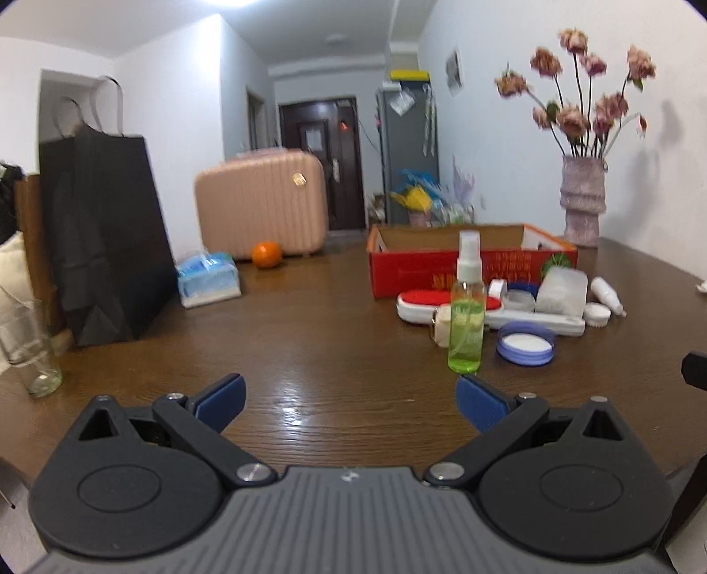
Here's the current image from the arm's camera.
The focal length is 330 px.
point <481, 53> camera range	1.5 meters
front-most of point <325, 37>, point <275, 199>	Point <275, 199>
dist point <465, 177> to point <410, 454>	2.5 meters
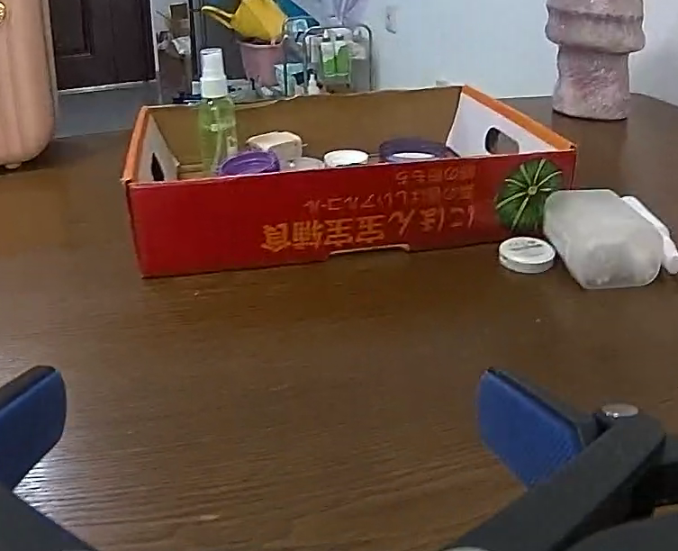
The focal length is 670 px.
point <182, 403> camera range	0.3 meters
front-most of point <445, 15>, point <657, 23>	Point <657, 23>
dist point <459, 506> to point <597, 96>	0.7 meters
